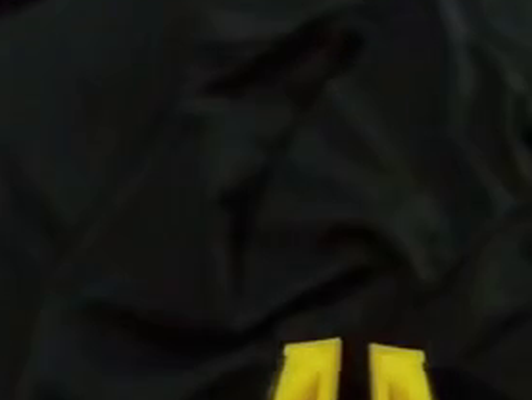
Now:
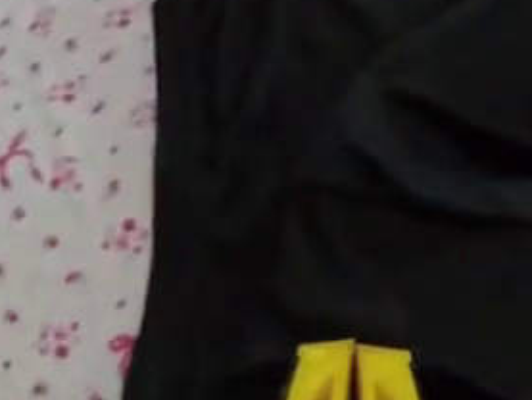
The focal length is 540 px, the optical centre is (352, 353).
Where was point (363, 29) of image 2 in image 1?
[54, 233]
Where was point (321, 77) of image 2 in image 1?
[25, 299]
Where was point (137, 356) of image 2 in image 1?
out of view
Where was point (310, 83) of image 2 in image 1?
[16, 308]
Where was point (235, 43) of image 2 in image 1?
out of view
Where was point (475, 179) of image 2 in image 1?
[161, 377]
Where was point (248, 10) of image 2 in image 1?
out of view
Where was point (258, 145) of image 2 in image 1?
out of view
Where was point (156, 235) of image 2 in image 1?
out of view
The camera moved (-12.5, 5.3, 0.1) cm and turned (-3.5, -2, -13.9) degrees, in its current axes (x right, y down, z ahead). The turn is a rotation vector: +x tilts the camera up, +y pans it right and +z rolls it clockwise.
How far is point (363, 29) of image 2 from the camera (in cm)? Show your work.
Match in image 1: (54, 233)
Lens distortion: too large to triangulate
Depth ~ 24.1 cm
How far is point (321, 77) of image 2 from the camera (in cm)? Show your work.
Match in image 1: (25, 299)
Lens distortion: too large to triangulate
Depth ~ 23.8 cm
